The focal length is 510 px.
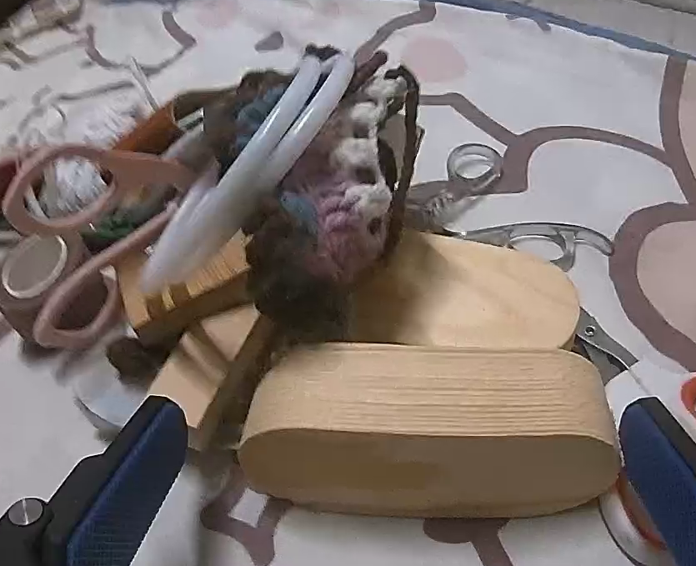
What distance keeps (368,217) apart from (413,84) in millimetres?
40

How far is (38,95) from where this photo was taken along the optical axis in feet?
1.284

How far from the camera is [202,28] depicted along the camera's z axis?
38.4cm

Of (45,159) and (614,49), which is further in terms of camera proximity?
(614,49)

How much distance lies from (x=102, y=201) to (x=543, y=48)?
0.807 feet

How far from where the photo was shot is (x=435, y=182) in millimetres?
206

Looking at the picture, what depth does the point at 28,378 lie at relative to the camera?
0.159 metres

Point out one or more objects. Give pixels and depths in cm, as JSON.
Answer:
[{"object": "wooden oval box", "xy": [430, 436], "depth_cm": 9.5}, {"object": "crocheted bag", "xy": [317, 223], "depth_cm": 10.8}]

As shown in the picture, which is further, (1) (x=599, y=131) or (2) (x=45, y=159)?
(1) (x=599, y=131)

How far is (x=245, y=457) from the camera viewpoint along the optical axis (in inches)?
4.25

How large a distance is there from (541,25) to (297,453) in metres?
0.281

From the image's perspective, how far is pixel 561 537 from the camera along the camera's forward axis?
10.4cm

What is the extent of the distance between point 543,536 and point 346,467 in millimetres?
51

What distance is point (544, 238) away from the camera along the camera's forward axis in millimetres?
177

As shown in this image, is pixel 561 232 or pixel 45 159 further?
pixel 561 232

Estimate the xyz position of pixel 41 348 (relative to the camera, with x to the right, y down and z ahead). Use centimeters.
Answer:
(-11.6, 2.6, 16.8)

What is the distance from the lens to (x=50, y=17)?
0.509 meters

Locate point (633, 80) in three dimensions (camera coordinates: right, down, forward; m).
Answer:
(0.157, -0.113, 0.239)
